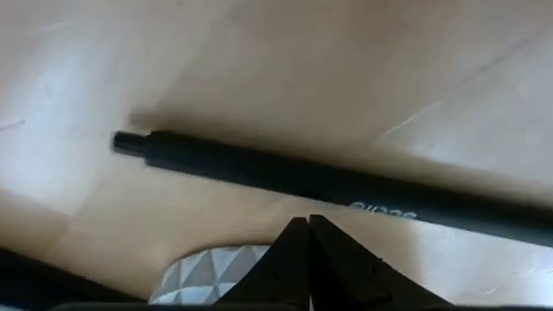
- measured distance point (175, 266) to the black pen seen at (350, 189): 9.1 cm
- further back: point (261, 224) or the black pen seen at (350, 189): point (261, 224)
- viewer distance to point (311, 110): 10.1 cm
- point (286, 167) camera distance: 10.9 cm
- point (175, 266) camera distance: 15.6 cm
- point (92, 191) observed depth: 13.6 cm
